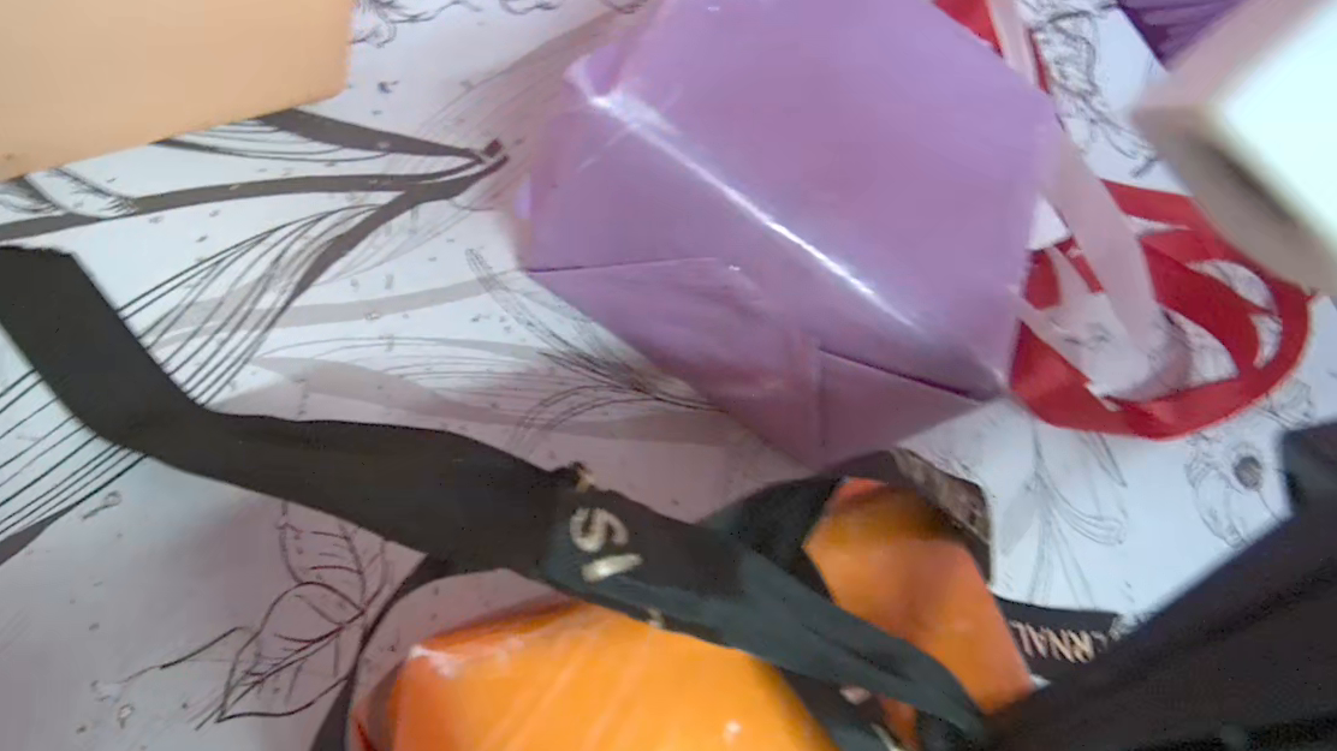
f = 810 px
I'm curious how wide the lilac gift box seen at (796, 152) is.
About 136 mm.
